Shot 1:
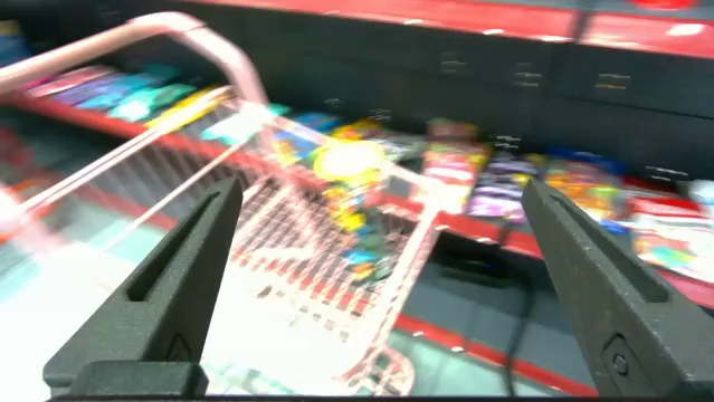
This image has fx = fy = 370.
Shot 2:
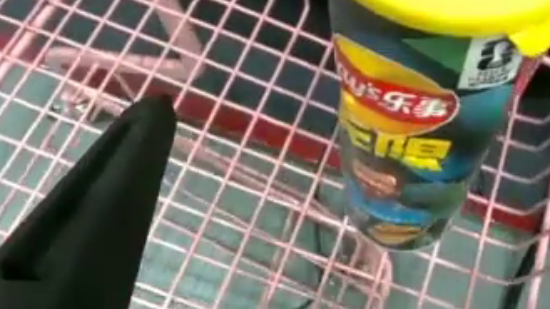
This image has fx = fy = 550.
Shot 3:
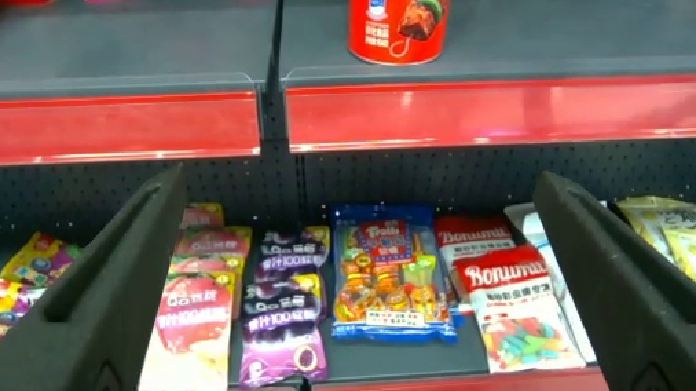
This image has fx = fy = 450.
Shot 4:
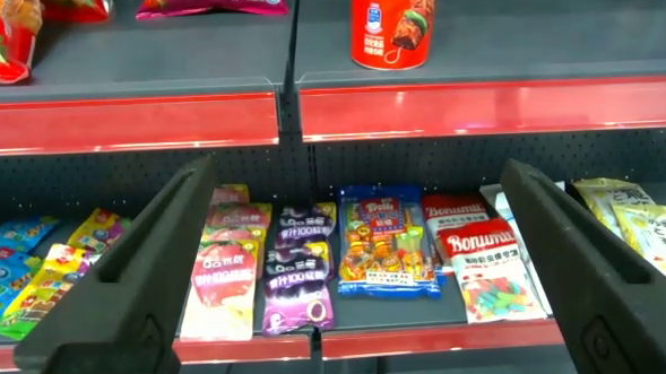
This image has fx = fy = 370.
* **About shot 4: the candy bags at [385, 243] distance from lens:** 63.8 cm.
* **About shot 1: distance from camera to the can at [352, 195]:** 44.2 cm.
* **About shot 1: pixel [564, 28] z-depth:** 49.2 cm.
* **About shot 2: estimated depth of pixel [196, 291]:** 88.6 cm.
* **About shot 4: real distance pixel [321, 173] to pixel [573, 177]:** 53.9 cm.
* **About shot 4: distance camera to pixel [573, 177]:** 78.4 cm.
